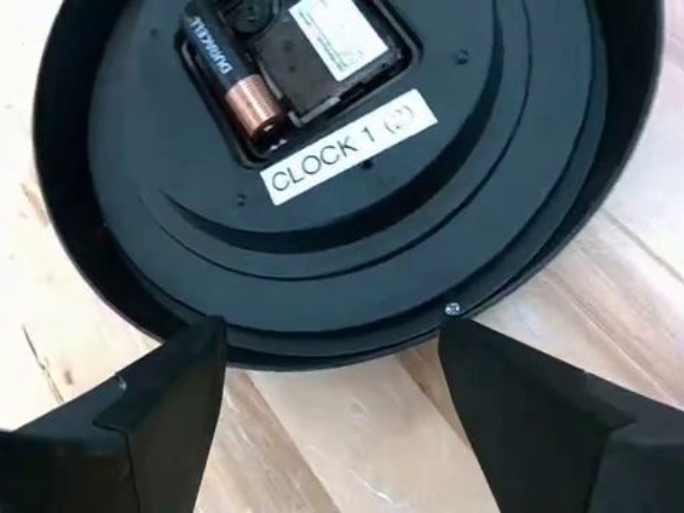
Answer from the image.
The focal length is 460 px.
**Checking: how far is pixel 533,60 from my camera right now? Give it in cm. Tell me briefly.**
The depth of pixel 533,60 is 15.1 cm.

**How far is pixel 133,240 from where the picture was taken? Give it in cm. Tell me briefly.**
Measured from the camera, pixel 133,240 is 16.3 cm away.

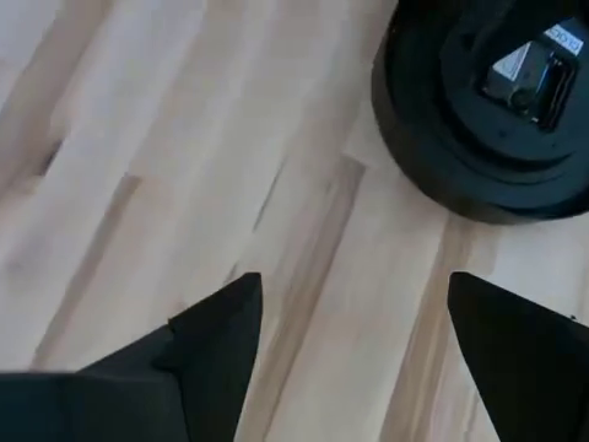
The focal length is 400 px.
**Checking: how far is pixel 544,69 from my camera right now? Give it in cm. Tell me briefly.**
The depth of pixel 544,69 is 24.7 cm.

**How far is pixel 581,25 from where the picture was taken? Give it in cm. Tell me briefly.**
Measured from the camera, pixel 581,25 is 28.4 cm away.

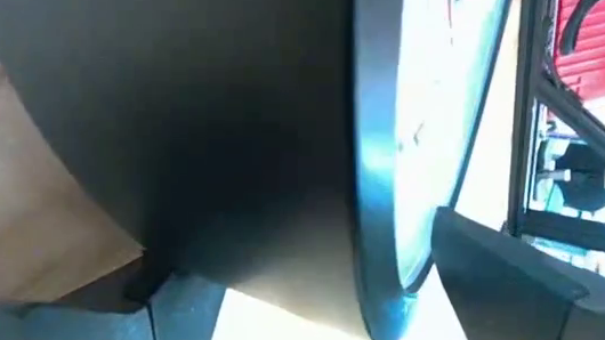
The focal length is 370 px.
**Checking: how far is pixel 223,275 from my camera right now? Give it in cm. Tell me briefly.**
The depth of pixel 223,275 is 7.4 cm.

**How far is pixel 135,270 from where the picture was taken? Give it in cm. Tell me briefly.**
Measured from the camera, pixel 135,270 is 6.6 cm away.

